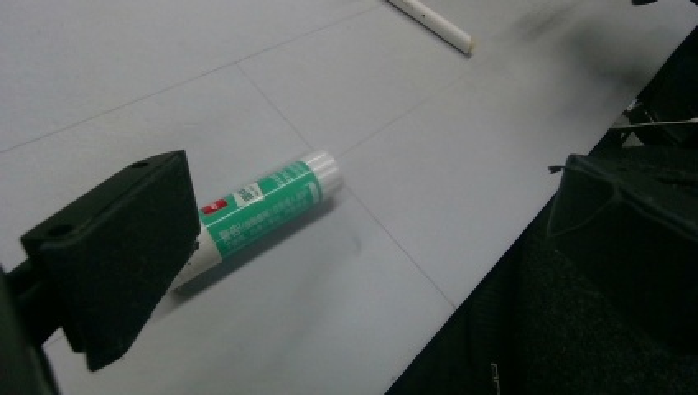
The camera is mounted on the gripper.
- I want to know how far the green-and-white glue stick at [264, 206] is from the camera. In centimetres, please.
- The camera is separated from the green-and-white glue stick at [264, 206] by 16.3 centimetres.
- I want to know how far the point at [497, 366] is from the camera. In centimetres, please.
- The camera is separated from the point at [497, 366] by 24.3 centimetres.
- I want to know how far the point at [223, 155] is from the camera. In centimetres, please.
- The camera is separated from the point at [223, 155] by 19.5 centimetres.
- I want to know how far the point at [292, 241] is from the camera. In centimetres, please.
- The camera is separated from the point at [292, 241] by 18.3 centimetres.
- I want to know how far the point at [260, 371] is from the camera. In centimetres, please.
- The camera is separated from the point at [260, 371] by 15.3 centimetres.
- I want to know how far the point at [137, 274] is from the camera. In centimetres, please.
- The camera is separated from the point at [137, 274] by 6.6 centimetres.
